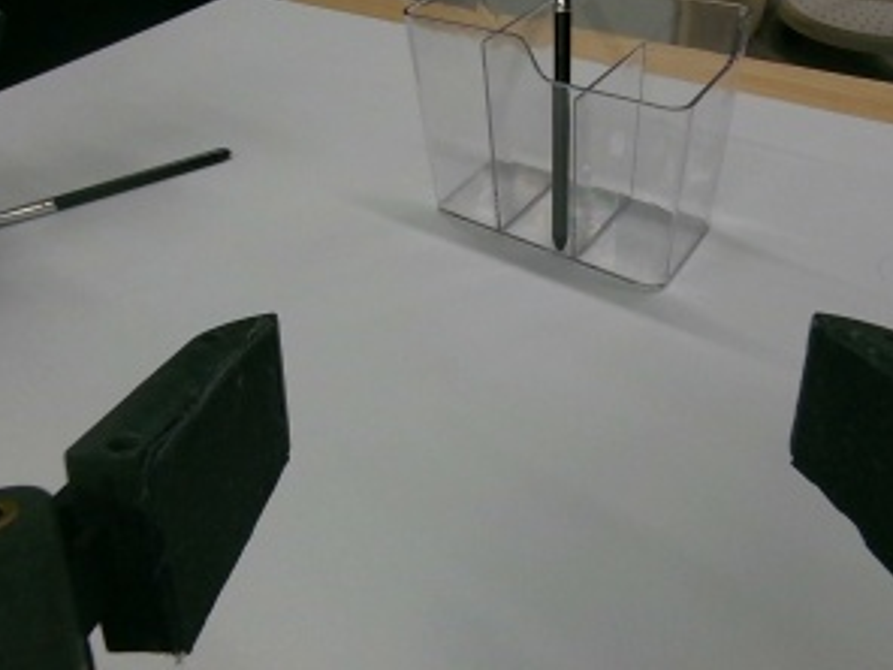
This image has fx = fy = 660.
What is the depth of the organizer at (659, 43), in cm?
28.5
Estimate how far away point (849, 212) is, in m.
0.310
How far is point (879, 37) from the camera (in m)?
1.563
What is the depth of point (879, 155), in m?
0.341
